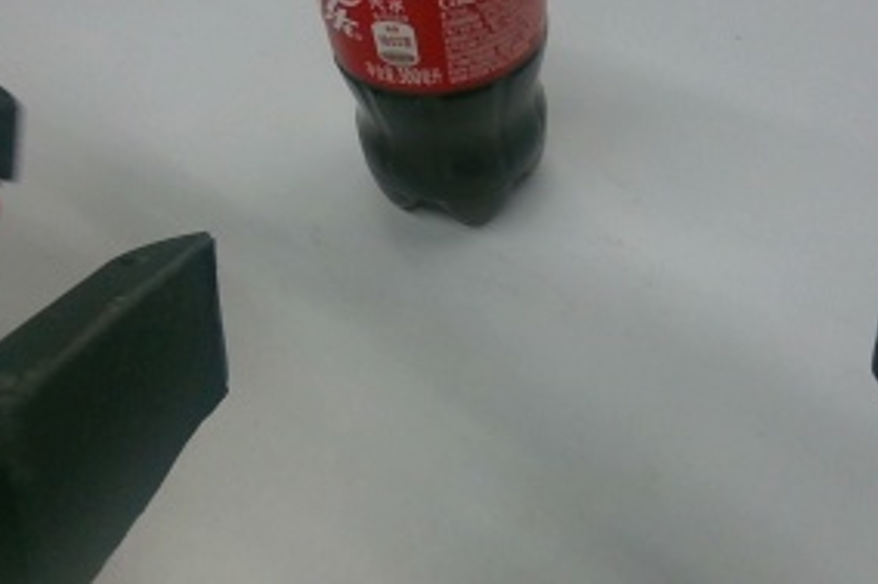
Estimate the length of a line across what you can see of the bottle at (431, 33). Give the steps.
Real size ≈ 5.6 cm
Edges: (329, 33), (545, 33)
Apparent size = 545 - 329 = 216 px
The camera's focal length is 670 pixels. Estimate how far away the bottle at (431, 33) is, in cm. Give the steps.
Depth = focal length * real size / apparent size = 670 * 5.6 / 216 = 17.4 cm
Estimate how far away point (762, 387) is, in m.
0.192
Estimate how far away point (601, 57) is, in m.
0.283
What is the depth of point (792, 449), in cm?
18.0
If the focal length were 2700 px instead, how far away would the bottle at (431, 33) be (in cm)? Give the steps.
Depth = focal length * real size / apparent size = 2700 * 5.6 / 216 = 70.0 cm
